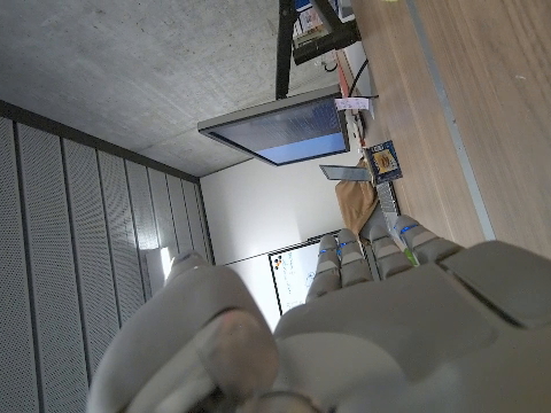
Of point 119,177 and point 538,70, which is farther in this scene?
point 119,177

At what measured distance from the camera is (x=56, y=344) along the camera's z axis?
124.5 cm

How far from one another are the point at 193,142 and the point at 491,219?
6.967ft

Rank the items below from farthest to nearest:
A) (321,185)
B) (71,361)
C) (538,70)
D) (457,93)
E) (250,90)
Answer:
(321,185) → (250,90) → (71,361) → (457,93) → (538,70)

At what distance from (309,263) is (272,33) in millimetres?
1476

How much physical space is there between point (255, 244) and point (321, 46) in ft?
6.473

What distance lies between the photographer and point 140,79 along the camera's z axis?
4.614ft

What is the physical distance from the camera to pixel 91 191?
1.635 m

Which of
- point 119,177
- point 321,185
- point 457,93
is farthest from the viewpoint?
point 321,185

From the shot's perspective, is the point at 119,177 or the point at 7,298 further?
the point at 119,177

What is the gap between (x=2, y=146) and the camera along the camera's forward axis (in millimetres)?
1300

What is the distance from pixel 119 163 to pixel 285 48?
1.554 m

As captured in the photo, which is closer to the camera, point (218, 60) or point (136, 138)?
point (218, 60)

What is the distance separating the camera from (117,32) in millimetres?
1146

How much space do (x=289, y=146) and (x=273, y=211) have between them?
152.2cm

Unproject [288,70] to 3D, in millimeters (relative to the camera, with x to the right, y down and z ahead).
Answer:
(48, -406, 850)

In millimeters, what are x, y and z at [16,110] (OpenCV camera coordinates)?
(-1254, -425, 1395)

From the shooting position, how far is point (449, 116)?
9.88 inches

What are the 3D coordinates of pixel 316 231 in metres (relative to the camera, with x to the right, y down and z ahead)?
(0.382, 0.211, 2.287)

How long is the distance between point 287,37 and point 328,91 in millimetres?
332

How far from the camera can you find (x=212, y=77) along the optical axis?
4.906 ft

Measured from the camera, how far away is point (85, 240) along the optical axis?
151.6cm

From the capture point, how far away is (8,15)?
3.319 ft
